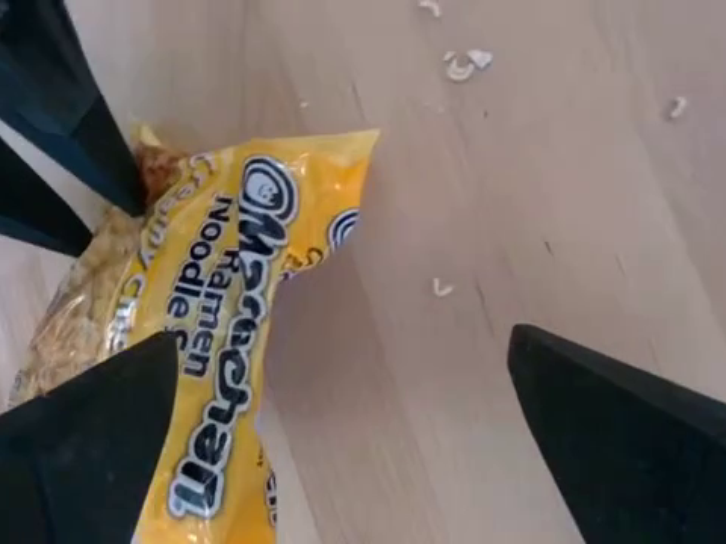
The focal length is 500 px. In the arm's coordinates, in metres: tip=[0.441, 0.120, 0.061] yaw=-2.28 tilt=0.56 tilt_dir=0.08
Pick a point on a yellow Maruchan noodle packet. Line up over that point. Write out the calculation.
Yellow Maruchan noodle packet: pixel (250, 218)
Going straight down, the gripper lands at: (406, 332)
Error right in the image ≈ -0.035 m
Error up in the image ≈ 0.035 m
Image right, in the arm's axes = (cos(yaw), sin(yaw)) = (cos(-2.28), sin(-2.28)) = (-0.651, -0.759)
Image up, in the arm's axes = (-sin(yaw), cos(yaw)) = (0.759, -0.651)
Move = error right × image right + error up × image up = -0.035 × (-0.651, -0.759) + 0.035 × (0.759, -0.651) = (0.049, 0.004) m
Goal = tip + move = (0.441, 0.120) + (0.049, 0.004) = (0.490, 0.124) m
Length of the move = √(0.049² + 0.004²) = 0.049 m
Lined up before the move (within 0.02 m)? 0.049 ≥ 0.02, so no
